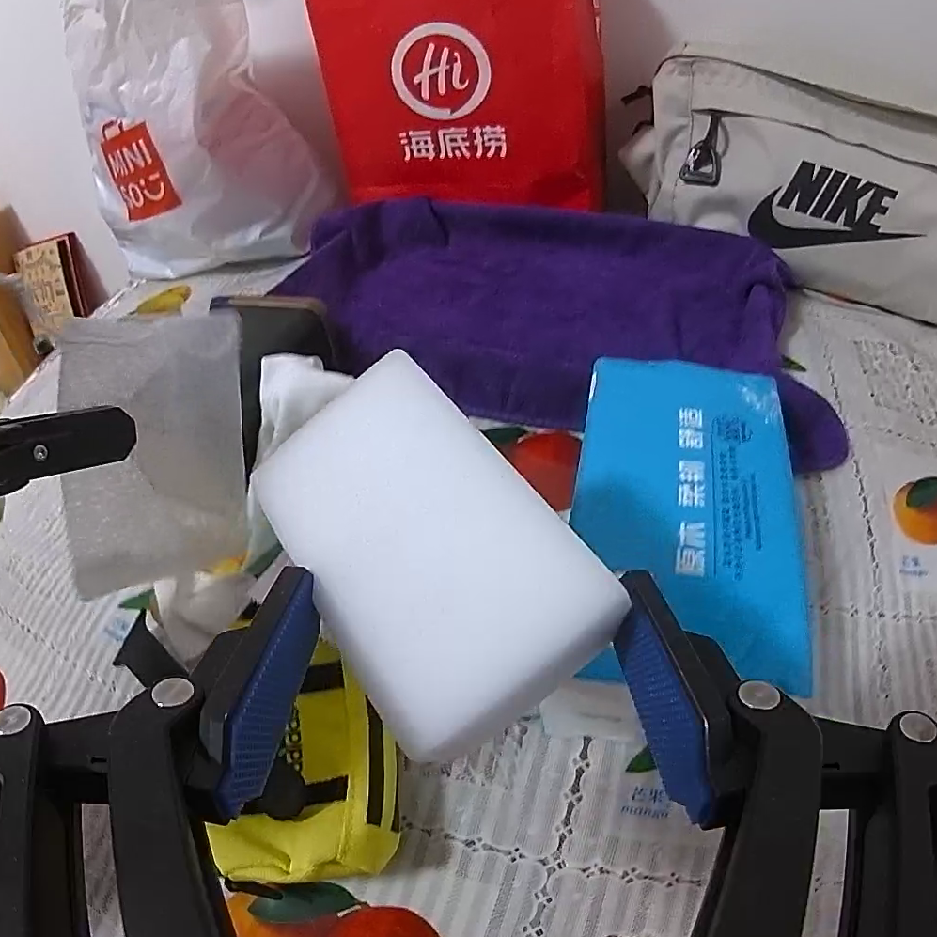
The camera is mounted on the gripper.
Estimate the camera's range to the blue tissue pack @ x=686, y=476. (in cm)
about 19.7 cm

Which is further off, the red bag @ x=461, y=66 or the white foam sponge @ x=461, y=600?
the red bag

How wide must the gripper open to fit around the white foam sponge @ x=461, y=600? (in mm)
about 48 mm

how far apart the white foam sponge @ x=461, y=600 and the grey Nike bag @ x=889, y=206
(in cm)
about 43.0 cm

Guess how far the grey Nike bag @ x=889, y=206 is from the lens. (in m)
about 0.320 m

